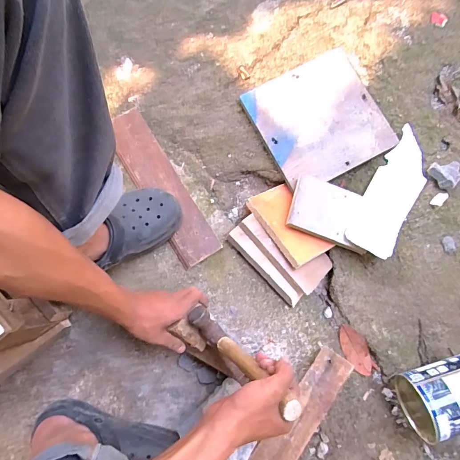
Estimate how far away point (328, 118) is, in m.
0.71
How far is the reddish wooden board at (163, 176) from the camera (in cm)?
69.2
